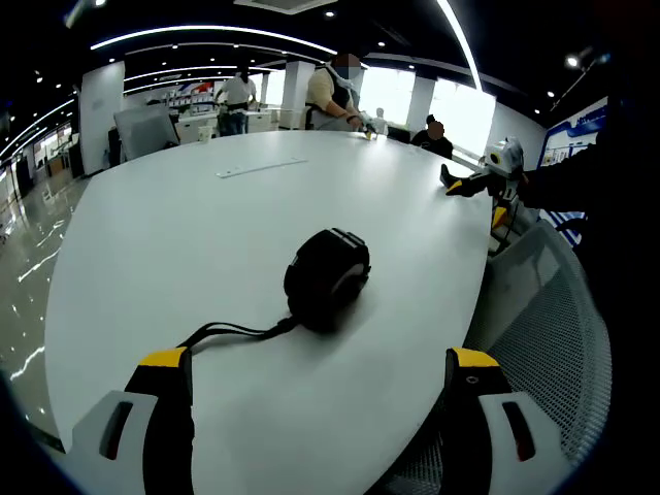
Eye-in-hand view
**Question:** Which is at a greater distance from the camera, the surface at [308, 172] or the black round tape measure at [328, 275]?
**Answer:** surface at [308, 172]

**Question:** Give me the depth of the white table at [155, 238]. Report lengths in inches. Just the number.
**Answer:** 10.9

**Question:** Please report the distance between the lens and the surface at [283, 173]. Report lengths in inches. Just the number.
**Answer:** 21.8

